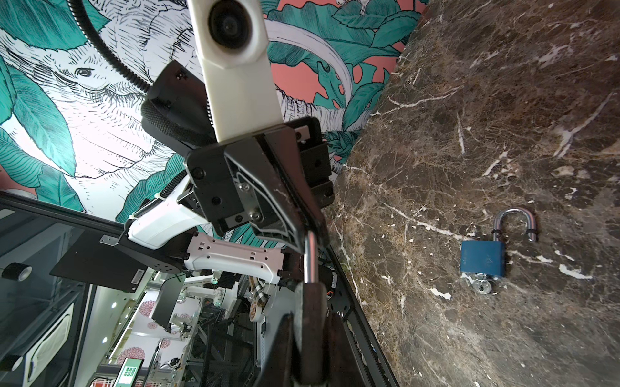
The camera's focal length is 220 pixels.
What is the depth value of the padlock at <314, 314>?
approximately 2.9 in
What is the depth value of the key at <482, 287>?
approximately 10.3 in
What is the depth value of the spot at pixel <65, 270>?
approximately 26.2 in
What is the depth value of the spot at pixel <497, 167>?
approximately 11.7 in
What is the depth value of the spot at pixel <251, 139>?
approximately 5.4 in
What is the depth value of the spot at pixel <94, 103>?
approximately 22.1 in
